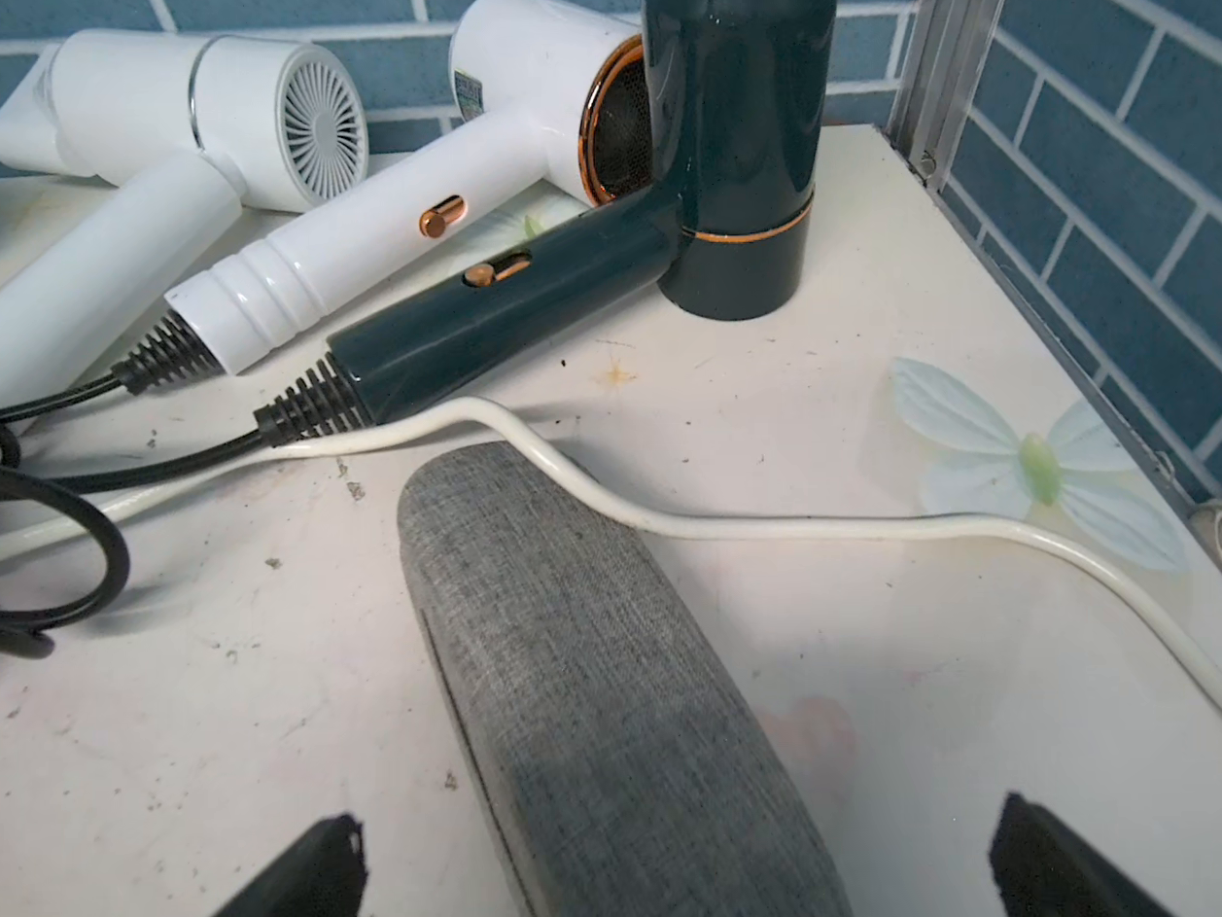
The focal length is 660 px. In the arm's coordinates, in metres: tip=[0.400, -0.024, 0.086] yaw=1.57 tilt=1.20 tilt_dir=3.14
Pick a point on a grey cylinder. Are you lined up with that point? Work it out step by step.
Grey cylinder: at (577, 626)
Spot straight below the gripper: (657, 897)
Gap right in the picture: about -0.020 m
Gap up in the picture: about 0.053 m
Picture right, in the arm's axes = (cos(yaw), sin(yaw)) = (cos(1.57), sin(1.57)) = (0.001, 1.000)
Picture up, in the arm's axes = (-sin(yaw), cos(yaw)) = (-1.000, 0.001)
Move = gap right * picture right + gap up * picture up = -0.020 * (0.001, 1.000) + 0.053 * (-1.000, 0.001) = (-0.053, -0.020) m
New position = tip + move = (0.400, -0.024) + (-0.053, -0.020) = (0.347, -0.044) m
Distance to move = sqrt((-0.053)^2 + (-0.020)^2) = 0.057 m
Lined up (within 0.02 m)? 0.057 >= 0.02, so no
